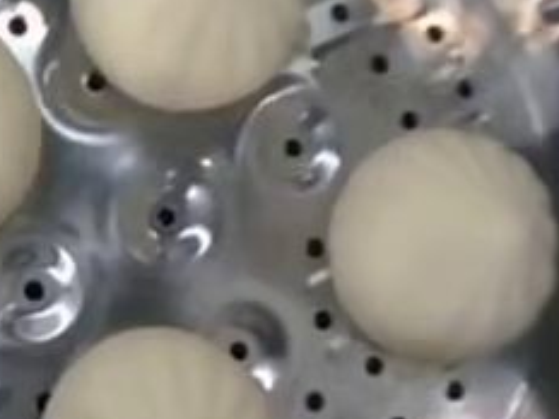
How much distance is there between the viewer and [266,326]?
0.904ft

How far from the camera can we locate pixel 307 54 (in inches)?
11.50

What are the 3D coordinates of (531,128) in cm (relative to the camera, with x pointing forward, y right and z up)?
(28.9, 8.4, 2.6)

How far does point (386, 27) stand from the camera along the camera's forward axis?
300mm

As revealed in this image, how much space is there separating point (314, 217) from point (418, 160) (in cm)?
4.4

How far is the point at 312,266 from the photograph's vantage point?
283 mm

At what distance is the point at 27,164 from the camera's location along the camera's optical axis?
233mm

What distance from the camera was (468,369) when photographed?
28.9 centimetres

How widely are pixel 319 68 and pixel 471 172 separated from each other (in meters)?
0.070

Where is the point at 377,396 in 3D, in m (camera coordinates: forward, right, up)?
(0.283, 0.034, -0.066)

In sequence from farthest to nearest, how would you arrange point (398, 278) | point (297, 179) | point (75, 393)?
point (297, 179)
point (398, 278)
point (75, 393)

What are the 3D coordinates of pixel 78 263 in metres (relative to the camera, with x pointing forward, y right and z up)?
(0.261, -0.068, -0.018)

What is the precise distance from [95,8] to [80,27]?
0.011 meters

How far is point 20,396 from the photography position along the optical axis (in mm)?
250

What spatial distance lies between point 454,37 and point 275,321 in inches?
4.71

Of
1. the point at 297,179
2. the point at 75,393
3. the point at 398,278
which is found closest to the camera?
the point at 75,393

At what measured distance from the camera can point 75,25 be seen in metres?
0.272

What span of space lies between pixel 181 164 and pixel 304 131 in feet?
0.149

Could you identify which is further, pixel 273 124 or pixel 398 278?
pixel 273 124

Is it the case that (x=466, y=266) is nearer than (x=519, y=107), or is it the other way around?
(x=466, y=266)

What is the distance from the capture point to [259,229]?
0.917ft

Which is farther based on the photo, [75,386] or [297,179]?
[297,179]

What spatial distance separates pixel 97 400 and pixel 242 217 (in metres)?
0.089
